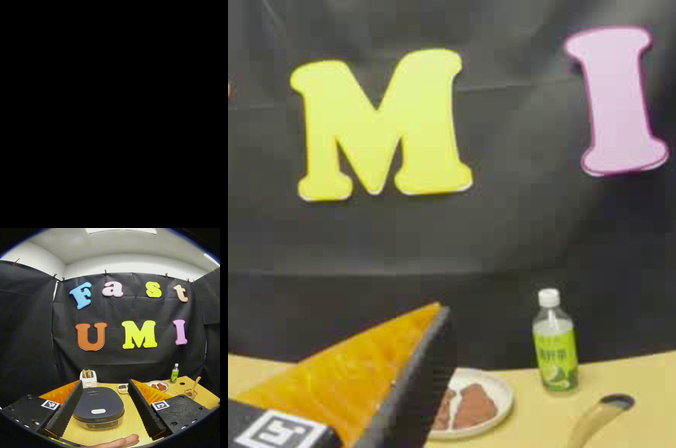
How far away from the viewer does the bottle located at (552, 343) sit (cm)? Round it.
Roughly 69 centimetres

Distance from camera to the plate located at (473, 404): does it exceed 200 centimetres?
Nope

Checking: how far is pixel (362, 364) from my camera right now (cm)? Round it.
Roughly 12 centimetres

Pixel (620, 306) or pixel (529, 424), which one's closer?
Pixel (529, 424)

